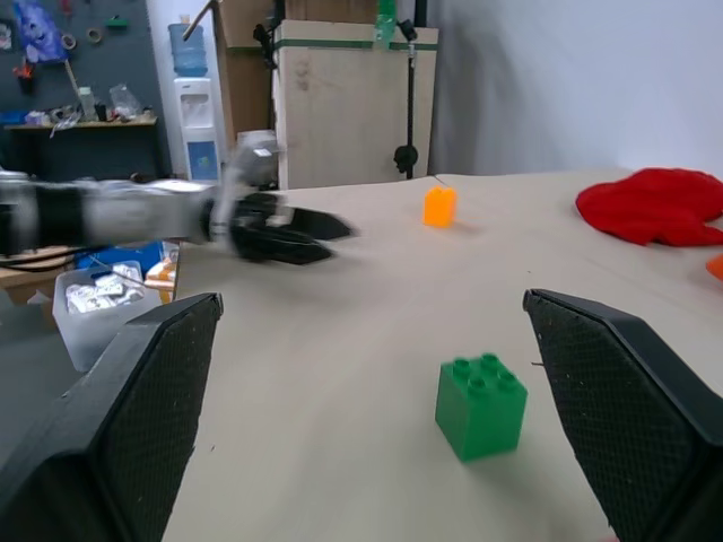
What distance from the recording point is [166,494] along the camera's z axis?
0.07m

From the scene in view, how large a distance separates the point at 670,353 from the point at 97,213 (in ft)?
1.36

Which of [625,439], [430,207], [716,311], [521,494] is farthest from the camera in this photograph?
[430,207]

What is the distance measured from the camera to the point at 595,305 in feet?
0.27

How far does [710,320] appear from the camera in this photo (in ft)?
1.10

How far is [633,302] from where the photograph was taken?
1.195ft

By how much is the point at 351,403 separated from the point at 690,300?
0.31m

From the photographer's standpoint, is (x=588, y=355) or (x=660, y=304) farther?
(x=660, y=304)

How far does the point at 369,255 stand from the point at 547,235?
0.719 feet

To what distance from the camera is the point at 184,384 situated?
80mm

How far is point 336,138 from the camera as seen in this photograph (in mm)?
1131

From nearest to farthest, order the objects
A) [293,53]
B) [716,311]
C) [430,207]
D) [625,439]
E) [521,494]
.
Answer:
[625,439]
[521,494]
[716,311]
[430,207]
[293,53]

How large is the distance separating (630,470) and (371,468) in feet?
0.53

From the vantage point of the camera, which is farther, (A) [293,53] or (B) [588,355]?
(A) [293,53]

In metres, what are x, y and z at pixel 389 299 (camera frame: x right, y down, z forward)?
(0.028, 0.025, 0.365)

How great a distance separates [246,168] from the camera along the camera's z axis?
375 mm

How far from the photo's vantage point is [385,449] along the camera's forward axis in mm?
223

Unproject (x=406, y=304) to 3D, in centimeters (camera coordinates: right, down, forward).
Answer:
(4.1, 2.9, 35.9)

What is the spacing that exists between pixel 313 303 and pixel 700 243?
0.44 m

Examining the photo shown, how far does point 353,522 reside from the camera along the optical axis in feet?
0.61

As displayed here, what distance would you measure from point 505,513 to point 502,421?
4.0cm

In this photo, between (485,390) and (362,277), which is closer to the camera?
(485,390)

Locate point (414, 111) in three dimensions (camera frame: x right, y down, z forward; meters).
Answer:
(0.151, -0.401, 1.133)
